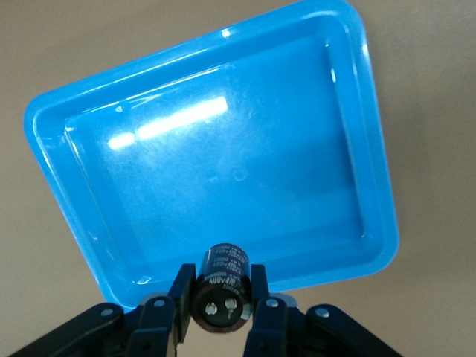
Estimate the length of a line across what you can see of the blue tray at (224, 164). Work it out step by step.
Physical span ≈ 32.9 cm
Edges: (72, 231), (379, 122)
Span in the image = sqrt((379 - 72)^2 + (231 - 122)^2) = 326 px
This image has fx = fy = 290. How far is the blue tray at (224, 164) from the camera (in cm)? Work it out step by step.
Distance from the camera = focal length * physical span / span in the image = 290 * 32.9 / 326 = 29.3 cm
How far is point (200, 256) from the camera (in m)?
0.341
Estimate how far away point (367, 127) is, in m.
0.254
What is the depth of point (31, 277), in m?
0.373
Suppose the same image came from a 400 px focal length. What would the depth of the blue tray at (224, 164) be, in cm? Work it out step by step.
Distance from the camera = focal length * physical span / span in the image = 400 * 32.9 / 326 = 40.4 cm
